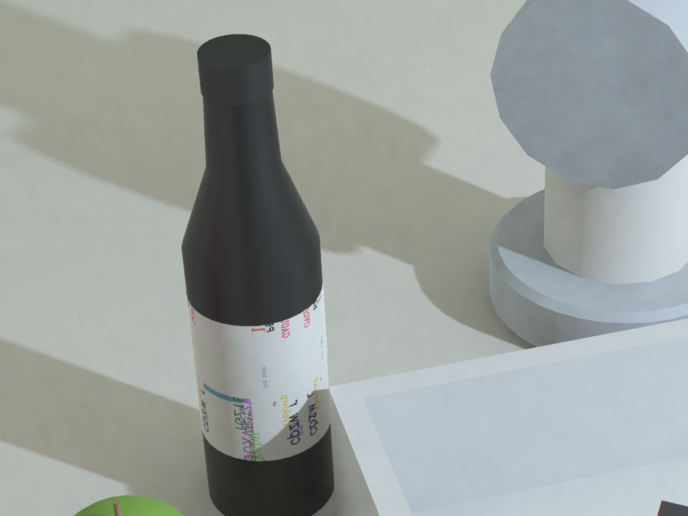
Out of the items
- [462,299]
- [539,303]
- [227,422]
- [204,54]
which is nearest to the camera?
[204,54]

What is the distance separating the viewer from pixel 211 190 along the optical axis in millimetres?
764

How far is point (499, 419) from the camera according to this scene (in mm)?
826

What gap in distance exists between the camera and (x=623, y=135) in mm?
862

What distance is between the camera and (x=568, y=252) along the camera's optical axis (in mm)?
938

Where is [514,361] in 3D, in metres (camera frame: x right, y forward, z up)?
(0.076, 0.817, -0.046)

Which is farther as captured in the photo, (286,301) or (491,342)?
(491,342)

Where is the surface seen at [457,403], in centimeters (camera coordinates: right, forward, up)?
(5.1, 81.5, -6.5)

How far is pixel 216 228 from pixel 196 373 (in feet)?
0.280

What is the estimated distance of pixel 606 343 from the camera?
2.706 ft

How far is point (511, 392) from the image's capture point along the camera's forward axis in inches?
32.24

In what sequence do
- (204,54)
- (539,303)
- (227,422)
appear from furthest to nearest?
(539,303) > (227,422) > (204,54)

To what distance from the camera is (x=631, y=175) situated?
34.35 inches

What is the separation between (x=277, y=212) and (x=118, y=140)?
1.313 ft

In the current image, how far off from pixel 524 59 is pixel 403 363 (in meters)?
0.177

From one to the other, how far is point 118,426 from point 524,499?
8.17 inches

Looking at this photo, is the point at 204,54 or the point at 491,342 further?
the point at 491,342

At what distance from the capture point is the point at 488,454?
836 millimetres

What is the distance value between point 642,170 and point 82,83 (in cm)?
46.9

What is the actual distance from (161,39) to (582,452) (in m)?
0.527

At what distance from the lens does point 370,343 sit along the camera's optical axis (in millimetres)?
958

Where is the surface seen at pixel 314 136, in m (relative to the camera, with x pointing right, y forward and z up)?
(-0.018, 1.137, 0.075)

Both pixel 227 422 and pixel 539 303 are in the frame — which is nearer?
pixel 227 422
